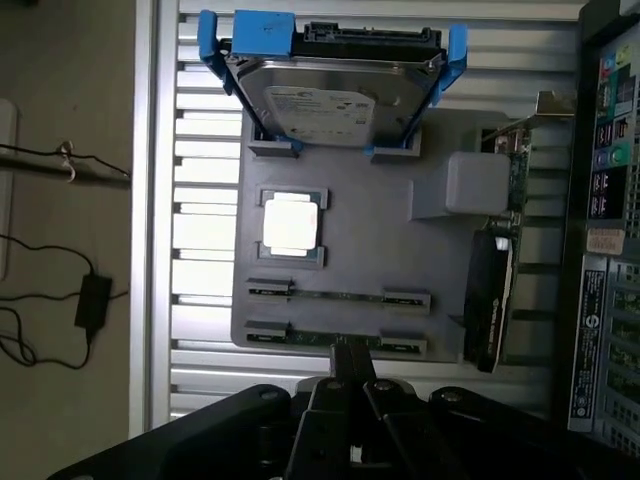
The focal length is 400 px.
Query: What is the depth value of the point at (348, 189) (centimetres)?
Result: 32.3 centimeters
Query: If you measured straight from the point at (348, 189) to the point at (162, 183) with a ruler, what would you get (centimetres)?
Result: 16.0 centimeters
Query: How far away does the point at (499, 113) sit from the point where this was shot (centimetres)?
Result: 31.6 centimeters
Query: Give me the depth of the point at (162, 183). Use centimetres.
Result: 33.9 centimeters
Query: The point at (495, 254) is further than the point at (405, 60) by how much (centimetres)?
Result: 7.9 centimeters
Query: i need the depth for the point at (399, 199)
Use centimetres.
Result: 32.1 centimeters
